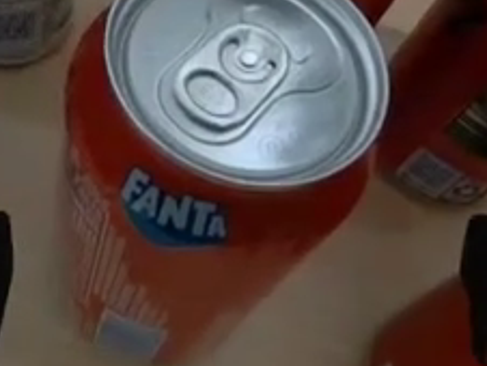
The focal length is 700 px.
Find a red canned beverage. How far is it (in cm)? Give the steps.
Pixel: (227, 80)
Edges: (68, 149), (365, 161)
Span in pixels = sqrt((365 - 68)**2 + (161 - 149)**2) = 297 px
Actual span ~ 5.5 cm
Distance = focal length * actual span / span in pixels = 700 * 5.5 / 297 = 13.0 cm
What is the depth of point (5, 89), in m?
0.266
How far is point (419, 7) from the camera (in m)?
0.381
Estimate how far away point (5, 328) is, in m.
0.221
